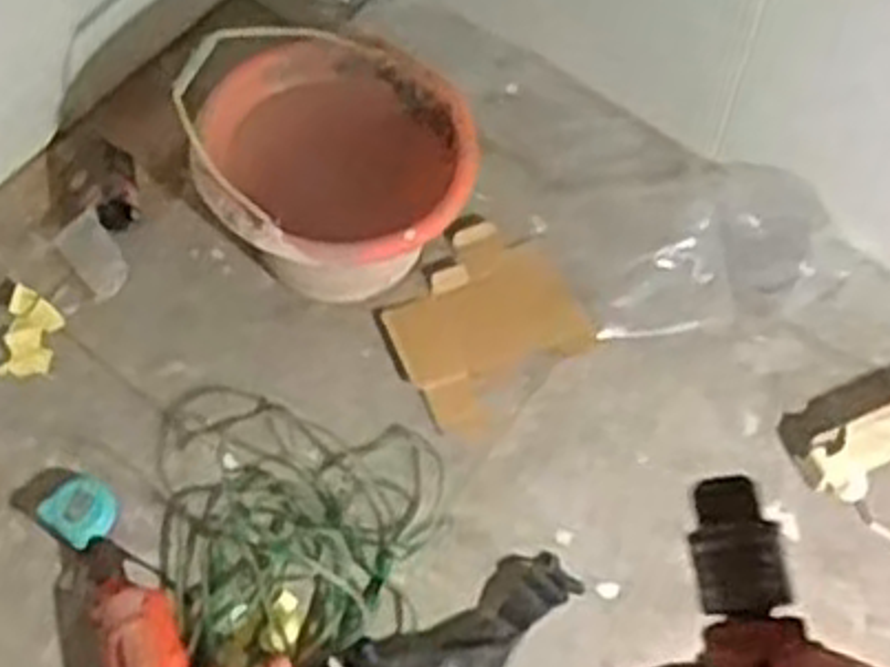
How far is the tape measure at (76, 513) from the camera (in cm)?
140.9
